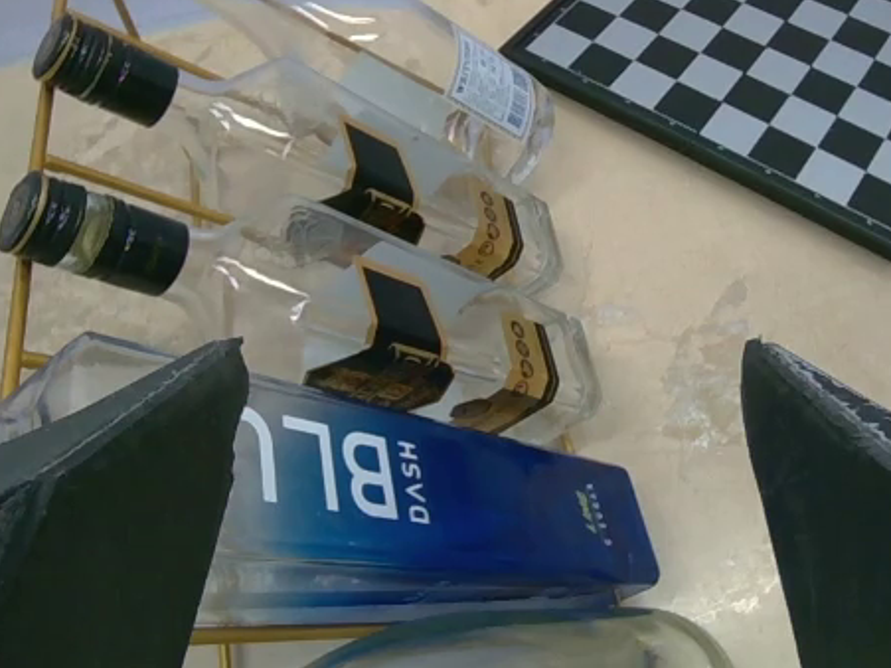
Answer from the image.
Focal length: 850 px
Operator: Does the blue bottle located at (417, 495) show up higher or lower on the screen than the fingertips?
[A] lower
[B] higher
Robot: A
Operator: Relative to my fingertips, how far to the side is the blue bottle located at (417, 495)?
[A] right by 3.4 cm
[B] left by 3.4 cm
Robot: B
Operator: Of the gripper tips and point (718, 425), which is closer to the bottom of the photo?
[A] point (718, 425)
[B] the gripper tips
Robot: A
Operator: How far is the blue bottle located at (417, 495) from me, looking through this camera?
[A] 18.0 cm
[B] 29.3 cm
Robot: B
